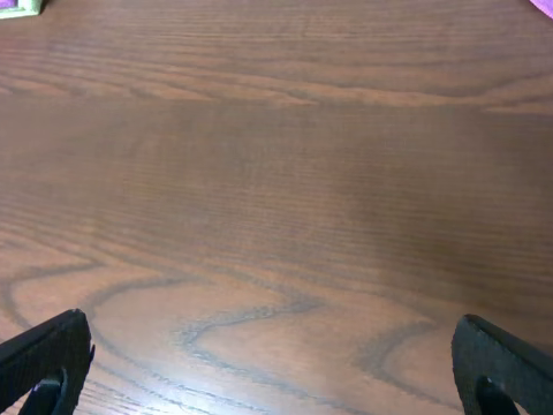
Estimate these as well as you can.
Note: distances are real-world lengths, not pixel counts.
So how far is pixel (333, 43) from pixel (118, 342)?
Approximately 0.338m
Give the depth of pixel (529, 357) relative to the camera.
Approximately 0.072m
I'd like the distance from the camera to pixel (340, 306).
Approximately 0.278m
